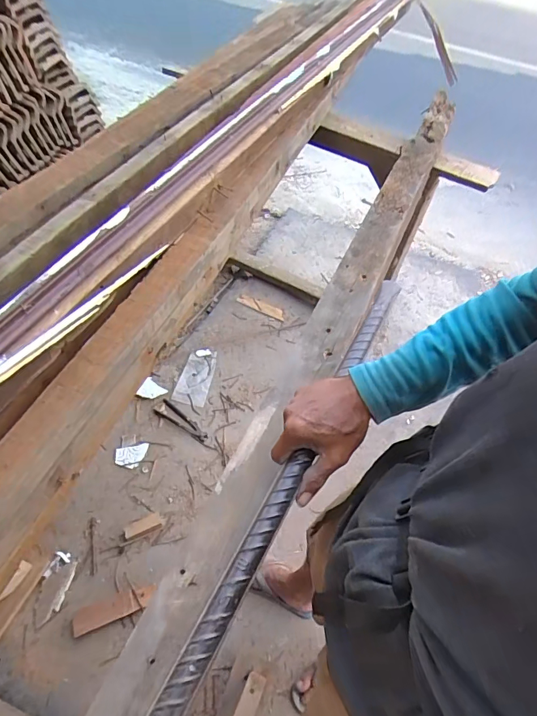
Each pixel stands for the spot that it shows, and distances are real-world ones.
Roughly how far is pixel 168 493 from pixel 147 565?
0.21 m

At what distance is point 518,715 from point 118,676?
350mm

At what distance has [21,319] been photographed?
538 millimetres

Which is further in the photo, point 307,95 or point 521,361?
point 307,95

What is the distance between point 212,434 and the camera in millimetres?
1489

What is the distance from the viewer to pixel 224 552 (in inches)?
18.44

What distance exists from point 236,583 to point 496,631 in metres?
0.24

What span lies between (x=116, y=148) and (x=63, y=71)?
1.15 m

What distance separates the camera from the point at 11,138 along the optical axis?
149.5 centimetres

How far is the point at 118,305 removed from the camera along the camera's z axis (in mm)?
677

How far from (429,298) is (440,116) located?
3.024 feet

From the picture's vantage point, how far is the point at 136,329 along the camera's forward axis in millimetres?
660

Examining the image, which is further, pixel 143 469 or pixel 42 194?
pixel 143 469

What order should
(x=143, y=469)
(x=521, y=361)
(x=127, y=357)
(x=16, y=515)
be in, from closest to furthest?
1. (x=521, y=361)
2. (x=16, y=515)
3. (x=127, y=357)
4. (x=143, y=469)

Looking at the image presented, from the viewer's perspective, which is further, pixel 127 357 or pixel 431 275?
pixel 431 275

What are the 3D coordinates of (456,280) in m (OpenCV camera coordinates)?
(0.957, -0.394, 2.172)

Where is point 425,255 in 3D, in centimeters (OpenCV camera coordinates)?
(83.1, -54.5, 226.1)

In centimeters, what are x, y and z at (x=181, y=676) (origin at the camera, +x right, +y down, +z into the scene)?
(-7.2, 26.2, 35.2)

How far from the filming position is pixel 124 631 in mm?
1109

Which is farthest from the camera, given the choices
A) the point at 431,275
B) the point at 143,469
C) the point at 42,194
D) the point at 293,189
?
the point at 293,189

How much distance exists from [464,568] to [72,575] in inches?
48.86

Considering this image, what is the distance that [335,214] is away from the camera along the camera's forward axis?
96.42 inches

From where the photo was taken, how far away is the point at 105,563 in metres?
1.21
